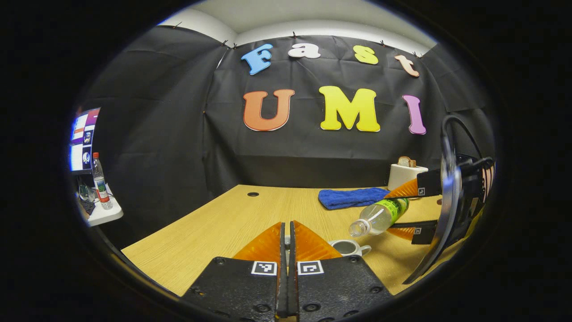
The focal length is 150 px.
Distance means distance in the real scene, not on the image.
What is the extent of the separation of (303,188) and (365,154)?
1.245 feet

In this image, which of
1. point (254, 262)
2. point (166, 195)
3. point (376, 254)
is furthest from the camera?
point (166, 195)

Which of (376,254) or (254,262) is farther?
(376,254)

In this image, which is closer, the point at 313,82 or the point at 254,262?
the point at 254,262

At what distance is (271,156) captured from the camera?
73.4cm

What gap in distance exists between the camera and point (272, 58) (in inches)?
28.15

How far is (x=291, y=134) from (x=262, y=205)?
16.87 inches

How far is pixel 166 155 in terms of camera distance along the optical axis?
1.803 ft

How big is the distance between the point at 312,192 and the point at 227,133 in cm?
60.1

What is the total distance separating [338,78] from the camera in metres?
0.651

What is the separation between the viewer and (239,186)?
75.1 cm

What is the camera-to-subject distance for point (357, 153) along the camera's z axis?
0.660 metres

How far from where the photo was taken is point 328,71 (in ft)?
2.163

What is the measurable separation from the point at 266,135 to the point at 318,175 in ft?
1.190

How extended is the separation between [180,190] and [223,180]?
10.93 inches

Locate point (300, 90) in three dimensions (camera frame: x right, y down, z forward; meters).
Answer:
(0.086, -0.471, 0.703)

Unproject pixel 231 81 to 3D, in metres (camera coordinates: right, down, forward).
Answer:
(-0.361, -0.625, 0.746)

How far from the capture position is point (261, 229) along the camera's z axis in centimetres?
33.0

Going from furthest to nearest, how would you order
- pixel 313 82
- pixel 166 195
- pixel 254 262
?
1. pixel 313 82
2. pixel 166 195
3. pixel 254 262

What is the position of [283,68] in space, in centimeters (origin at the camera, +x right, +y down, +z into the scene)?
(-1.3, -69.0, 71.2)

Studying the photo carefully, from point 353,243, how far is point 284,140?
2.049 ft

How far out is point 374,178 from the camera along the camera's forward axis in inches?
25.96
